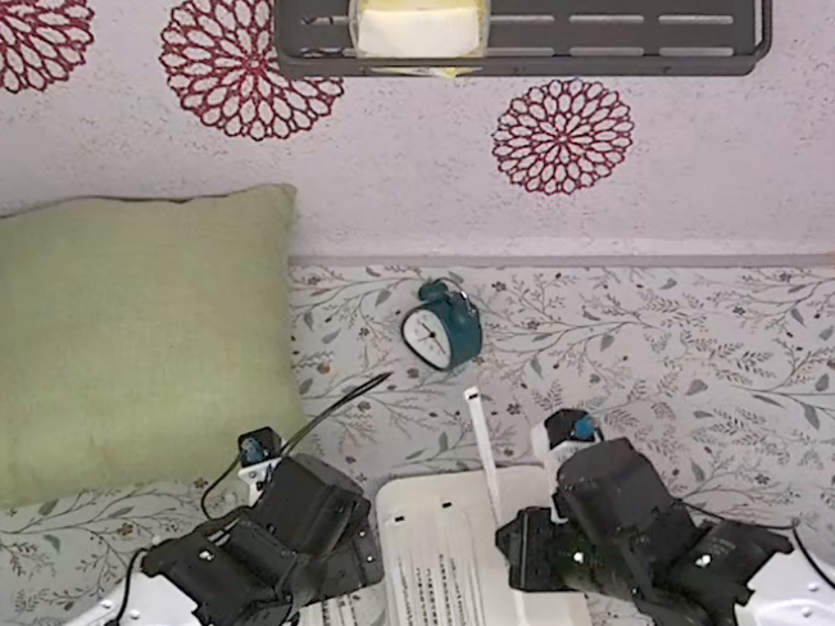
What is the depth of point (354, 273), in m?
1.239
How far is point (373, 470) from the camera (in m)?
1.044
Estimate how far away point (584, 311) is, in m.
1.195
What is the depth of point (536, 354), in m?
1.154
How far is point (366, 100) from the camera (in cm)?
111.2
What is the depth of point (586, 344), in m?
1.159
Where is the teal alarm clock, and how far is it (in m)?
(444, 329), 1.082 m
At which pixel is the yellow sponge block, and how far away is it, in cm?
(430, 14), 92.4 cm
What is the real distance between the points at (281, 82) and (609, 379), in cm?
51.1
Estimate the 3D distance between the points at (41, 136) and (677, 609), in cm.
90.1
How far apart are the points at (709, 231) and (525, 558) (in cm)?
68.2
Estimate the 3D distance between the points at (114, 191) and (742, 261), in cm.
81.4
